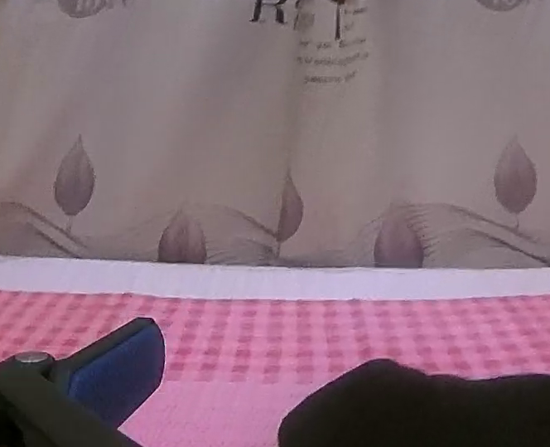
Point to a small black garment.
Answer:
(427,425)

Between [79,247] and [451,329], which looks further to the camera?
[79,247]

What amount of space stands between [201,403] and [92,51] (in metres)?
0.408

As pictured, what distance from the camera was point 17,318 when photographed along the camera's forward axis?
1.841ft

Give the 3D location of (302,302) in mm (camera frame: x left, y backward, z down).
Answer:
(-27, -614, 80)

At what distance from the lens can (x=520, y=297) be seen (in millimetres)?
599

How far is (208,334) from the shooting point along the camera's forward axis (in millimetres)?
550

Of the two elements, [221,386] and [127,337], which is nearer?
[127,337]

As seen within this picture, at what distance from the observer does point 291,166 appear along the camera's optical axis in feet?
2.158

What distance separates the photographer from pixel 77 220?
0.712 metres

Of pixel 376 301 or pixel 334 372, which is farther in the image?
pixel 376 301

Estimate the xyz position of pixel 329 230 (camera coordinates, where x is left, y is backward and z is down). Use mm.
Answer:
(-60, -681, 7)

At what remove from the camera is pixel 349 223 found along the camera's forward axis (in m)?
0.681

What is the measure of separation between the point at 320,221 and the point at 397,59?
7.74 inches

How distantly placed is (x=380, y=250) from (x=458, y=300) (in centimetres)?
12.8

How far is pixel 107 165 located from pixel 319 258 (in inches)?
10.52

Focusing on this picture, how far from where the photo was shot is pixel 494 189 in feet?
2.200

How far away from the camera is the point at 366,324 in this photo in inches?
22.13
